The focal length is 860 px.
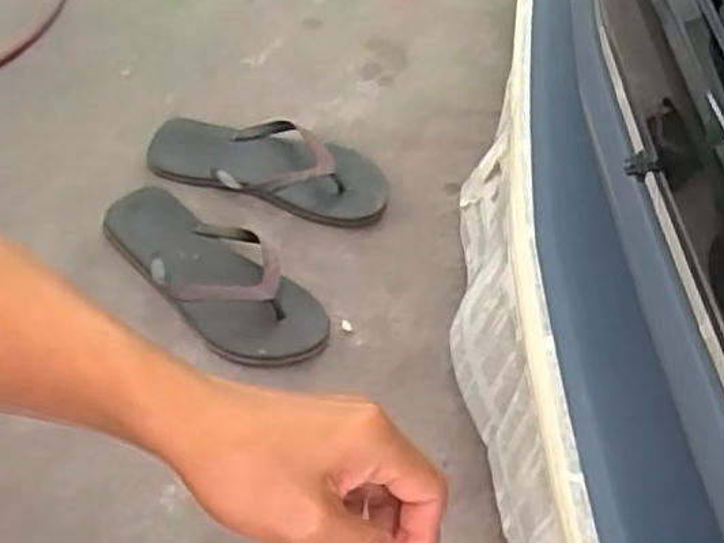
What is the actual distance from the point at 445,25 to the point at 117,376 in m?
0.869

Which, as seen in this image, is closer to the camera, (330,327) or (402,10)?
(330,327)

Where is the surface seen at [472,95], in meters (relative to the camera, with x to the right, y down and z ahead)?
(0.133, -0.211, 1.040)

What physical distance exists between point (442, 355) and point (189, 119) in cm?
40.7

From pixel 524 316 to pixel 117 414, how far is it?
0.329 meters

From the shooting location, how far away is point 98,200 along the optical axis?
890 millimetres

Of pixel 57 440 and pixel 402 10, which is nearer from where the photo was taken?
pixel 57 440

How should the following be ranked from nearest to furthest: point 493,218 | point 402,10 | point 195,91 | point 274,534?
point 274,534 < point 493,218 < point 195,91 < point 402,10

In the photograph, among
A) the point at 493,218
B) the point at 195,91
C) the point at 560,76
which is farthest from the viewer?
the point at 195,91

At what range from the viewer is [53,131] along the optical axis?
0.956 meters

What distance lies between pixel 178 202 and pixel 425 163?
27.9 centimetres

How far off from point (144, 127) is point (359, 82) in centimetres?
26.3

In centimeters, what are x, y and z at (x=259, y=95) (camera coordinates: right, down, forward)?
(-12.2, -20.8, 101.7)

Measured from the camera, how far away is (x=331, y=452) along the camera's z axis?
36.5 cm

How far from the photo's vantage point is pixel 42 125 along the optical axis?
3.159 ft

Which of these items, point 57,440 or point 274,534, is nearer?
point 274,534

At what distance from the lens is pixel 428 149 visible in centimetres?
99.4

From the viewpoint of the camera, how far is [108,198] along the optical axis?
2.929 feet

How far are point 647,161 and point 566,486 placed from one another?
0.224 m

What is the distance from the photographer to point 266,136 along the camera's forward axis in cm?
95.0

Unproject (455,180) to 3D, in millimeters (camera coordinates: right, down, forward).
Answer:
(102, -101, 956)

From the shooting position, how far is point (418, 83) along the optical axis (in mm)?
1047

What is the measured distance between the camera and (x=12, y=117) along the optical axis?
975mm
